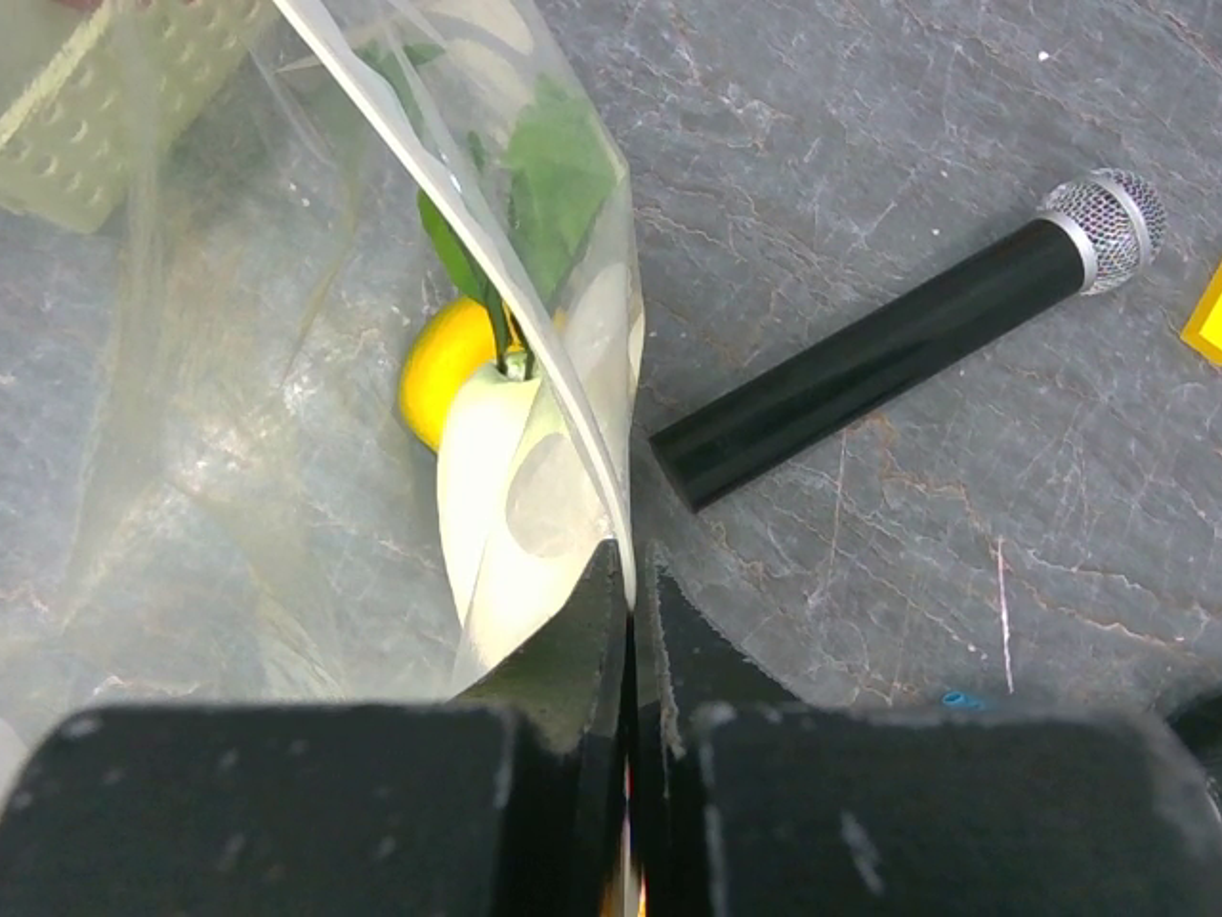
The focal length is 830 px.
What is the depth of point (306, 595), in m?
0.33
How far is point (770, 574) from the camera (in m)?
0.35
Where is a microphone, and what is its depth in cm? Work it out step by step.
Location: (1087, 243)
Endpoints: (661, 465), (1157, 199)
Apparent span = √((1157 - 661)² + (465 - 199)²) = 563 px
Physical span ≈ 22.1 cm
Depth = focal length · physical span / apparent span = 830 · 22.1 / 563 = 32.6 cm
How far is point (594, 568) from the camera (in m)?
0.13
